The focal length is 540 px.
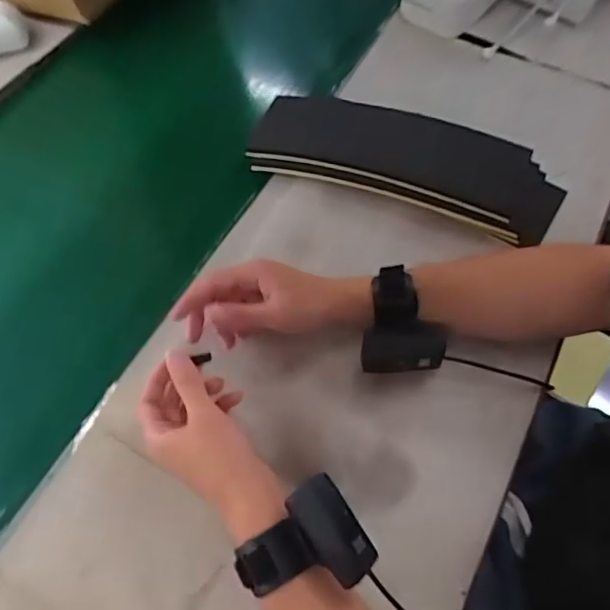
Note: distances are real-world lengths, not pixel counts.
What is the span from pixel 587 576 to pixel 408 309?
0.27 m

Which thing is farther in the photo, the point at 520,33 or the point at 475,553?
the point at 520,33

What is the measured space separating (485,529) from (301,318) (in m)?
0.23

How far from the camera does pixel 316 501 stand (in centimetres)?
36.0

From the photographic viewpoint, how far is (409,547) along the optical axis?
1.406 ft

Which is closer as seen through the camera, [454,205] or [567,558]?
[567,558]

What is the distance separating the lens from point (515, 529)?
50.2cm

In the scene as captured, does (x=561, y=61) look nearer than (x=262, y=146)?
No

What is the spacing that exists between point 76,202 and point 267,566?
1.864ft

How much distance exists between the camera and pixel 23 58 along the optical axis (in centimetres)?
73.5

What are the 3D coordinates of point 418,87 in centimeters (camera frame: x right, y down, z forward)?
(14.7, -28.1, 69.7)

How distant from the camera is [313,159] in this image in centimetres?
57.9

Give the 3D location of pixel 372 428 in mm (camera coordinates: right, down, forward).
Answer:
(59, 108, 470)

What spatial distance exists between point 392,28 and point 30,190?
0.52m

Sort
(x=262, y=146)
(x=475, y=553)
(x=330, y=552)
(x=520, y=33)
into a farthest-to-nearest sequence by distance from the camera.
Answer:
1. (x=520, y=33)
2. (x=262, y=146)
3. (x=475, y=553)
4. (x=330, y=552)

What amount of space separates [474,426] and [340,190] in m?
0.27

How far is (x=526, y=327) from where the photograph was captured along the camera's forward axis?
47.6cm

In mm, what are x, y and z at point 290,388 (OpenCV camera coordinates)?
(-13, 77, 493)

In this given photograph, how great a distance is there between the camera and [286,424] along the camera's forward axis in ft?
1.55

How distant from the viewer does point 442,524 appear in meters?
0.44

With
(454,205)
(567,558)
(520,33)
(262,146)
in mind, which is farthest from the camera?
(520,33)

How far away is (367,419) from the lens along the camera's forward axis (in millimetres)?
472

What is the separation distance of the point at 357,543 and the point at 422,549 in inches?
3.83
